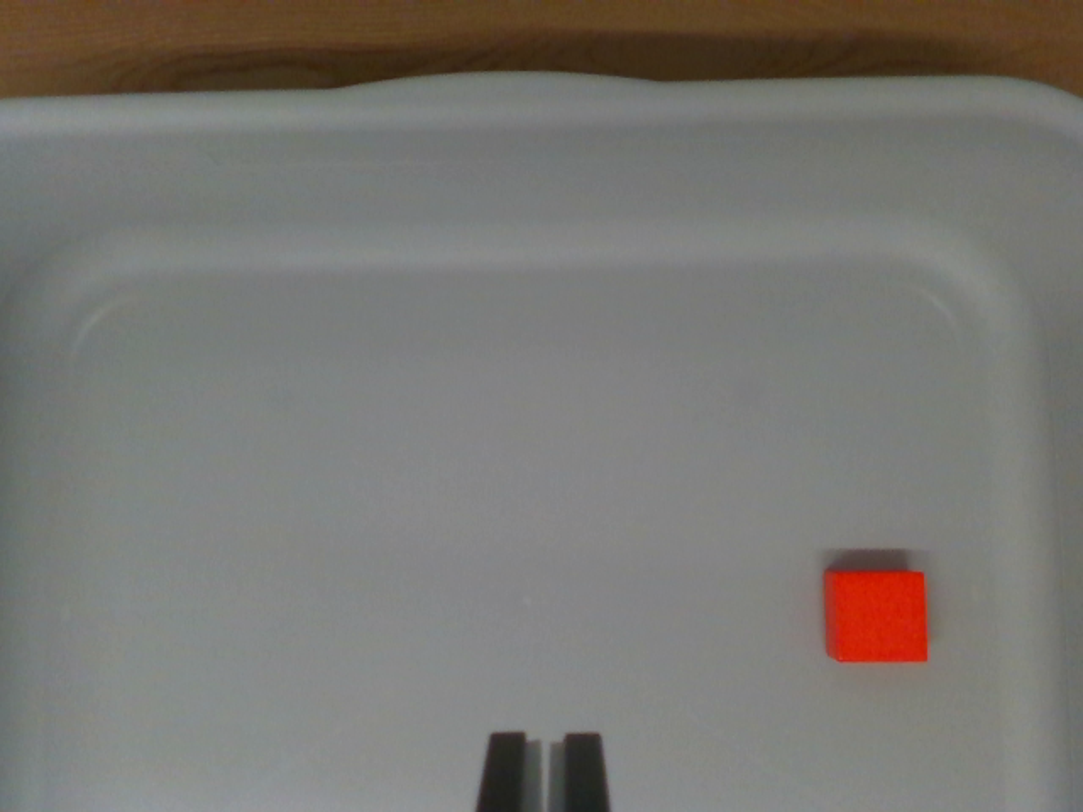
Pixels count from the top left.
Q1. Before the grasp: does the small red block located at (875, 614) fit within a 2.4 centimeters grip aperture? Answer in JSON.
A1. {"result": false}

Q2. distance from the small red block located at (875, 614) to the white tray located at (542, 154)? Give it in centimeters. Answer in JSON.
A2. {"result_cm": 27.5}

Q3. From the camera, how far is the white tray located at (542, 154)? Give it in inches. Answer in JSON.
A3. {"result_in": 19.0}

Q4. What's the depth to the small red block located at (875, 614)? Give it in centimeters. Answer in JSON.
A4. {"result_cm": 51.0}

